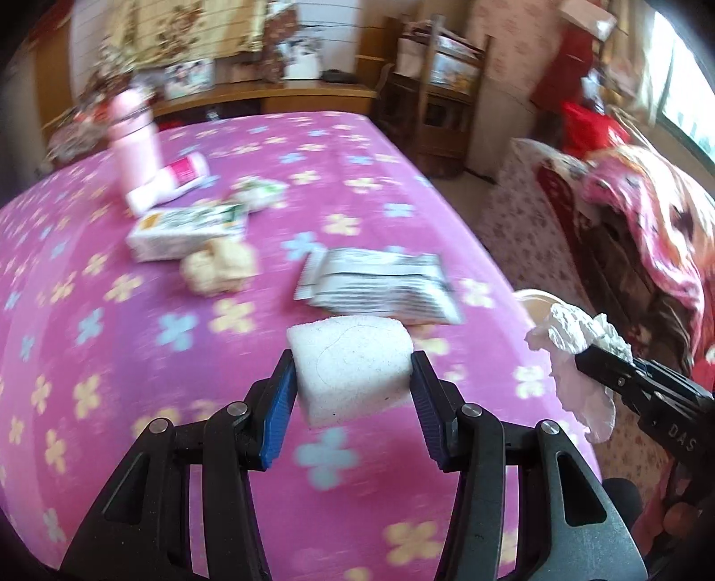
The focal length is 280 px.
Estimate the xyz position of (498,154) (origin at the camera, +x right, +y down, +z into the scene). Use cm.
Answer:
(85.4, -81.3, 131.4)

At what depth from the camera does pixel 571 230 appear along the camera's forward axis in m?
0.560

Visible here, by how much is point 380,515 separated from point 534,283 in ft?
2.810

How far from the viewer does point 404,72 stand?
1.114m

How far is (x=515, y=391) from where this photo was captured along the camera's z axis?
0.201 m

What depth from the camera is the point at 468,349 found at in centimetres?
22.4

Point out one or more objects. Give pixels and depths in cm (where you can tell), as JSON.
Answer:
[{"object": "pink flowered blanket", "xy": [112, 402]}, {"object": "white foam block", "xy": [353, 371], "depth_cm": 10.5}, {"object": "striped wrapper", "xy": [380, 286], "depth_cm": 21.7}, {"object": "pink bottle", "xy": [134, 143]}]

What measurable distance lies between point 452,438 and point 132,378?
0.227 m

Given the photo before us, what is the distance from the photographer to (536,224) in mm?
702

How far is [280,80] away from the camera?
108.7 cm

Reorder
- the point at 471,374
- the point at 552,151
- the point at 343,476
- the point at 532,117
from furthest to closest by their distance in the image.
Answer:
1. the point at 532,117
2. the point at 552,151
3. the point at 471,374
4. the point at 343,476

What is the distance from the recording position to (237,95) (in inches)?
37.58

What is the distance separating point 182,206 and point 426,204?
332mm

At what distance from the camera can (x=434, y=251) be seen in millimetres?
298

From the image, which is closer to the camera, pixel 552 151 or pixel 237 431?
pixel 237 431

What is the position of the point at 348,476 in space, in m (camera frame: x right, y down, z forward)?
(-0.003, 0.119, 0.150)

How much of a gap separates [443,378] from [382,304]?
77 millimetres

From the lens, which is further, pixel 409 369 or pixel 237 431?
pixel 409 369
